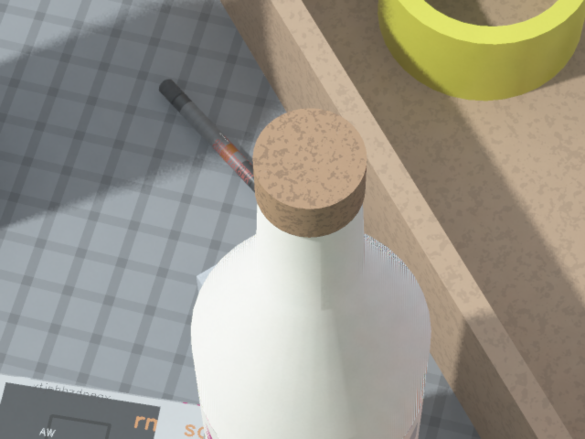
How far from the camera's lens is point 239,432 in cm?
60.4

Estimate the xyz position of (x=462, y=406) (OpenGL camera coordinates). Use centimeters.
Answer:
(7.0, -7.7, -79.3)

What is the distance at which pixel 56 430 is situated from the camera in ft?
2.318

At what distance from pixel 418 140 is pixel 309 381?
28.9cm

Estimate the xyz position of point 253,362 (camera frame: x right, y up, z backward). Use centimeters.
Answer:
(-1.2, -4.3, -57.6)

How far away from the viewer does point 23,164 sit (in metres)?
0.846

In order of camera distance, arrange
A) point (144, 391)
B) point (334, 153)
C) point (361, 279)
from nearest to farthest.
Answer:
point (334, 153), point (361, 279), point (144, 391)

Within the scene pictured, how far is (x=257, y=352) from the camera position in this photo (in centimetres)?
57.3

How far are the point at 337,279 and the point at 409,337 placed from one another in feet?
0.190

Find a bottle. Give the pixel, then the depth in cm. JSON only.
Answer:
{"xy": [311, 304], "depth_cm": 55.0}

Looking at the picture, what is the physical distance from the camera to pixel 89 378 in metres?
0.801

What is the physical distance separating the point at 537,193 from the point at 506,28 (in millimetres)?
74

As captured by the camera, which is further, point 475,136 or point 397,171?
point 475,136

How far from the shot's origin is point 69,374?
0.802m

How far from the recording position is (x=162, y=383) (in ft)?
2.623

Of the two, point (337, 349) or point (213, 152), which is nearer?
point (337, 349)

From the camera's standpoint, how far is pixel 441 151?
84.3cm

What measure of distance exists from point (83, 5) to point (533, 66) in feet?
0.683
